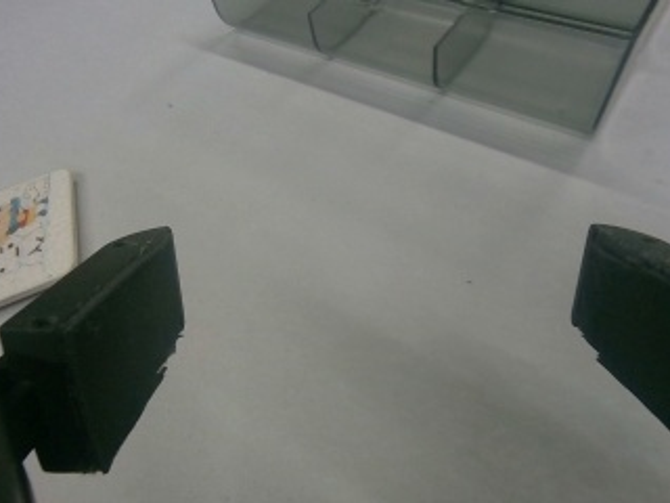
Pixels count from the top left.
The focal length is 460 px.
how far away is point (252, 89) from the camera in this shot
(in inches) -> Around 8.2 in.
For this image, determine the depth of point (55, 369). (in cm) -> Around 6.2 cm.
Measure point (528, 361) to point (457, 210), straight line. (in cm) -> Around 5.5 cm.
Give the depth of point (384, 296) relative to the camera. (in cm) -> Around 14.2 cm.
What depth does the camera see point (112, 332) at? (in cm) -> Around 7.0 cm.
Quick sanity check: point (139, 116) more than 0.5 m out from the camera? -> No.
